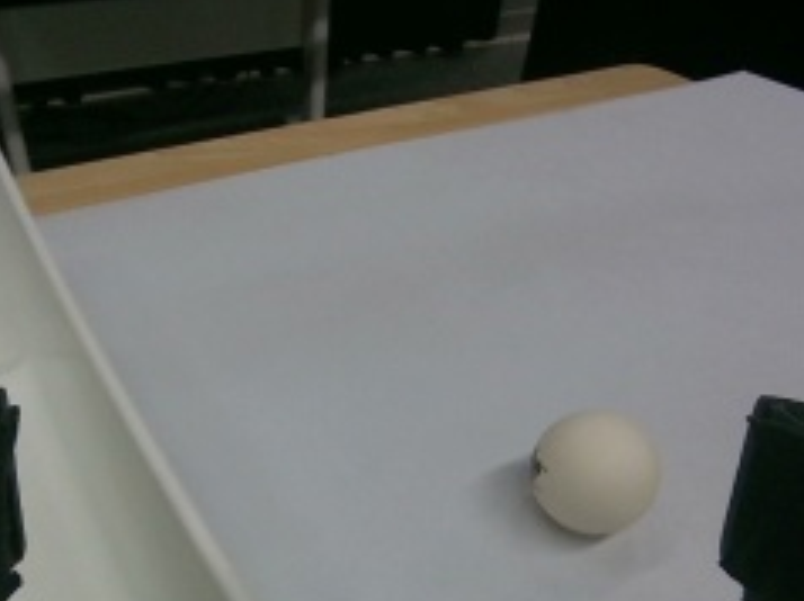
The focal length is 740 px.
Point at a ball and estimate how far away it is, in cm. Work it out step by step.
Position in the image: (599, 474)
Endpoints: (535, 443), (653, 502)
Span in pixels = sqrt((653 - 535)**2 + (502 - 443)**2) = 132 px
Real span ~ 4.0 cm
Distance = focal length * real span / span in pixels = 740 * 4.0 / 132 = 22.4 cm
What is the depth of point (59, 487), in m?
0.251
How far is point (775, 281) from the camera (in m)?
0.369
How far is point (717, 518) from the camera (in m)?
0.254
